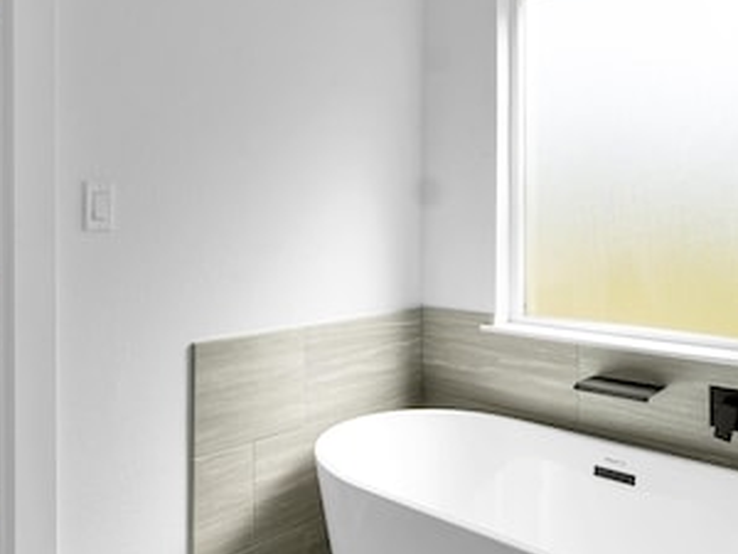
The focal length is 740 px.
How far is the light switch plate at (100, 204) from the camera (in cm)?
179.5
